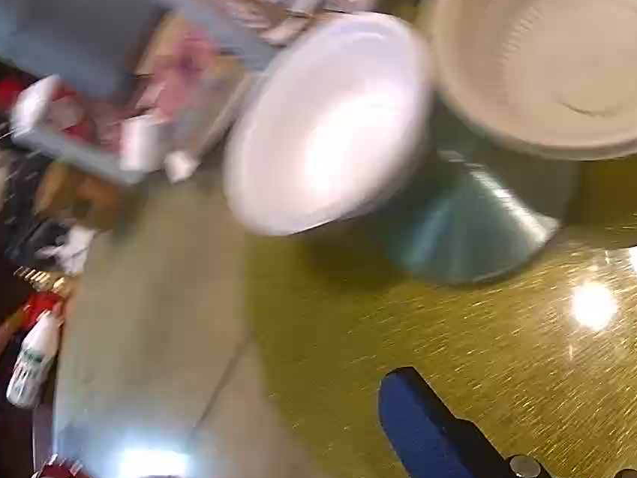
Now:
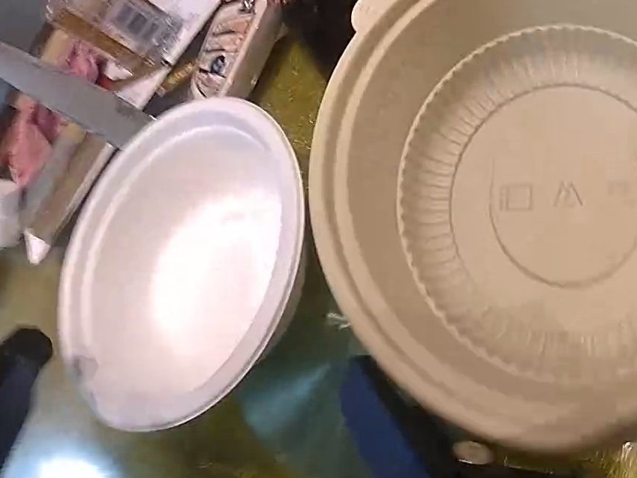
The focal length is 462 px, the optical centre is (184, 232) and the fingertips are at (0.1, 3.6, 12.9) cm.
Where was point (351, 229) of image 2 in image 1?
[460, 92]
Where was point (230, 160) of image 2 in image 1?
[367, 61]
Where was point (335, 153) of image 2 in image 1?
[444, 45]
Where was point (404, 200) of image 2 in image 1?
[492, 79]
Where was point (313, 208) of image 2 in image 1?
[436, 81]
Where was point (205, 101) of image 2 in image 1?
[350, 17]
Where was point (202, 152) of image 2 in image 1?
[346, 57]
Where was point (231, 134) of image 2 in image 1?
[371, 39]
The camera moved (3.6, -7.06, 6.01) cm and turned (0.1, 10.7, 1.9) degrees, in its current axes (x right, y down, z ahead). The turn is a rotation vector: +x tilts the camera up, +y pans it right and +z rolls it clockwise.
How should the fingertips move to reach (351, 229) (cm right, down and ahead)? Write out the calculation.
In image 1: (460, 92)
Lens distortion: too large to triangulate
Depth: about 11.8 cm
Right of the camera: about 4.5 cm
Down from the camera: about -0.1 cm
Offset = (right, down, depth) - fingertips = (4.5, -0.1, 11.8) - (0.1, 3.6, 12.9) = (4.4, -3.7, -1.1) cm
Between the fingers? no
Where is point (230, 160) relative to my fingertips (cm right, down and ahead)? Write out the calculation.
In image 1: (367, 61)
Lens distortion: too large to triangulate
Depth: about 18.2 cm
Right of the camera = (x - centre x) * depth / focal length = (230 - 184) * 18.2 / 462 = 1.8 cm
Down from the camera = (y - centre y) * depth / focal length = (160 - 232) * 18.2 / 462 = -2.8 cm
Offset = (right, down, depth) - fingertips = (1.8, -2.8, 18.2) - (0.1, 3.6, 12.9) = (1.7, -6.4, 5.3) cm
Between the fingers? no
